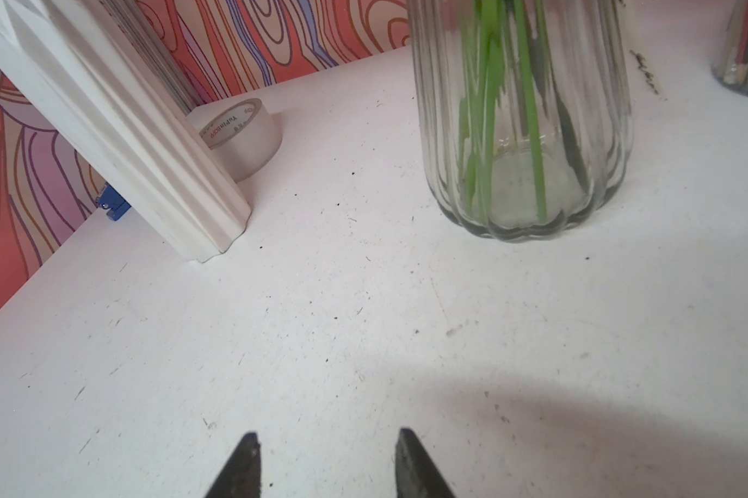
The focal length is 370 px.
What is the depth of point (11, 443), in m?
0.30
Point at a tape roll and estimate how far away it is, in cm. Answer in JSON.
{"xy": [247, 138], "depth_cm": 40.5}
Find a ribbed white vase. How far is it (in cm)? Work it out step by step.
Location: (97, 103)
Opposite edges: (51, 124), (136, 51)
Size in pixels = √((136 − 51)² + (124 − 51)²) = 112 px
Actual size ≈ 7.8 cm
Depth = focal length × actual size / size in pixels = 370 × 7.8 / 112 = 25.8 cm
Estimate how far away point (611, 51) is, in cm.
16.4
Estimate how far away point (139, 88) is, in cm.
27.0
